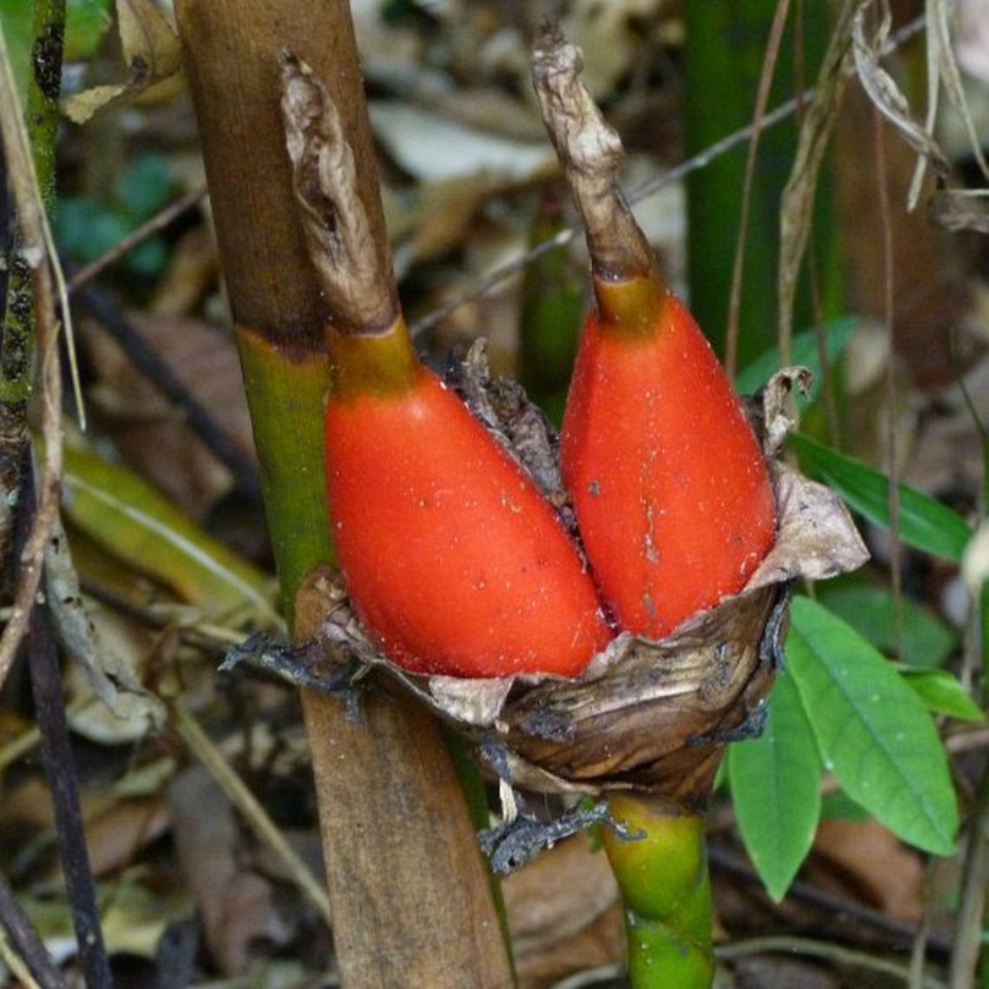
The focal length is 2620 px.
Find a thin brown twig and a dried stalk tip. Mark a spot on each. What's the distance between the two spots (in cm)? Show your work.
Thin brown twig: pixel (640, 192), depth ≈ 56.1 cm
Dried stalk tip: pixel (332, 205), depth ≈ 35.7 cm
Difference across the image ≈ 5.9 cm
Depth difference = 56.1 − 35.7 = 20.4 cm
Straight-line distance = √(difference across the image² + depth difference²) = √(5.9² + 20.4²) = 21.2 cm
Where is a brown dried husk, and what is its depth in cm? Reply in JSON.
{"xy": [634, 676], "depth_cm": 38.4}
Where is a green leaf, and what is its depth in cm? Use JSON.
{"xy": [871, 729], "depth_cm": 50.4}
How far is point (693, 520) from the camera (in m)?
0.384
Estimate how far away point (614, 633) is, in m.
0.391
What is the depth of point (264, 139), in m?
0.392
